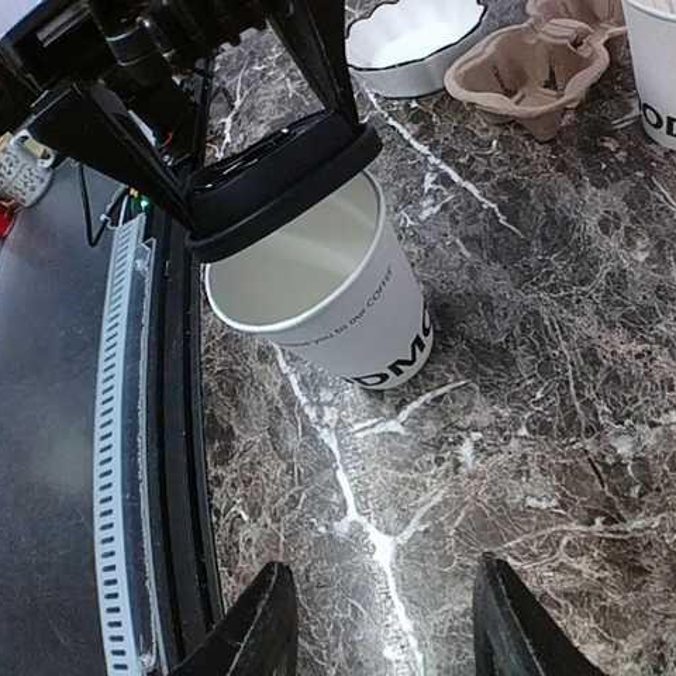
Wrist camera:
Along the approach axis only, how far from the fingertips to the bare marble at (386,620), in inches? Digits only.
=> 2.9
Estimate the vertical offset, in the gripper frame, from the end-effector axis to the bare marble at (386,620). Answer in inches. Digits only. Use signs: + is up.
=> -5.4
